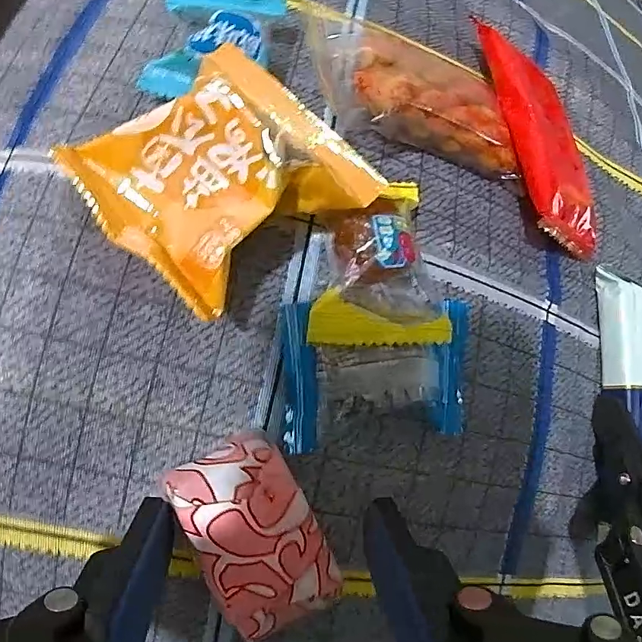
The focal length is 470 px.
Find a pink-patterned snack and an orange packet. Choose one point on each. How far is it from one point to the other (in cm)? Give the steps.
Pink-patterned snack: pixel (266, 560), depth ≈ 11.0 cm
Orange packet: pixel (190, 176), depth ≈ 10.9 cm
Gap in the image plane ≈ 9.8 cm
Depth gap = 11.0 - 10.9 = 0.1 cm
Distance = √(gap in the image plane² + depth gap²) = √(9.8² + 0.1²) = 9.8 cm
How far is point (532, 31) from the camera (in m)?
0.177
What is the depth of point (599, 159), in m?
0.180
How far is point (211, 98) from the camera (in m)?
0.098
